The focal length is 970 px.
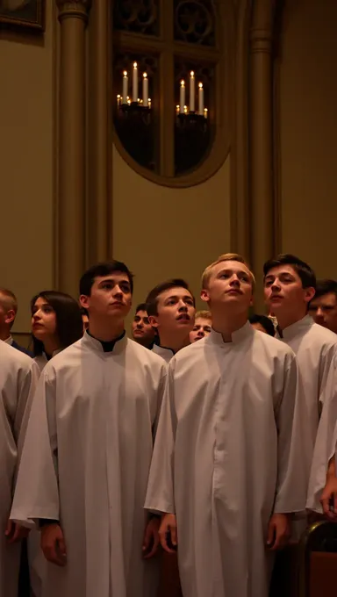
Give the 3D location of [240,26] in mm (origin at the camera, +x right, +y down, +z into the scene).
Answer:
(625, -2344, 8398)

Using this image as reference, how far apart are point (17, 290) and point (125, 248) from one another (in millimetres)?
1014

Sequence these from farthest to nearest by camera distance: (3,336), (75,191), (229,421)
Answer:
(75,191)
(3,336)
(229,421)

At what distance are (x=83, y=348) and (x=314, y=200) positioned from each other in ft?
15.5

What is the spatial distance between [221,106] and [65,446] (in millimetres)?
5002

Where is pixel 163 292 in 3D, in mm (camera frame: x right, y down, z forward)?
(-27, -32, 5492)

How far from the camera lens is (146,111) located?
8.16 m

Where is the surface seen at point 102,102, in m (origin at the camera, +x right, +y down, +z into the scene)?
(-0.53, -1.56, 7.73)

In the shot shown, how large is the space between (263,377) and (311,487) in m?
0.48

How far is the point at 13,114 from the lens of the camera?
24.7 ft

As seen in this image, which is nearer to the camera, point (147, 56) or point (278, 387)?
point (278, 387)

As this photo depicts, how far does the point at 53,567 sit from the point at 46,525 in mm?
189

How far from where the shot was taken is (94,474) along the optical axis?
4105 millimetres

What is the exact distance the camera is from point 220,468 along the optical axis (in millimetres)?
3938

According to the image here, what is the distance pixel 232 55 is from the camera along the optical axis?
851 cm

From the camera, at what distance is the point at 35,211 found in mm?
7531

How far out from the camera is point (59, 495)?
4.11 m

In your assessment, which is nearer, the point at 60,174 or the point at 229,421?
the point at 229,421

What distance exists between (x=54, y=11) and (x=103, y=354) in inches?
169

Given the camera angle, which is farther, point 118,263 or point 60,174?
point 60,174

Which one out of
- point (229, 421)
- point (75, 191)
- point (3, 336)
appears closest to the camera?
point (229, 421)

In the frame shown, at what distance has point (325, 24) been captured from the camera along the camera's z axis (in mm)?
8781

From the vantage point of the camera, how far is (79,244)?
750 cm
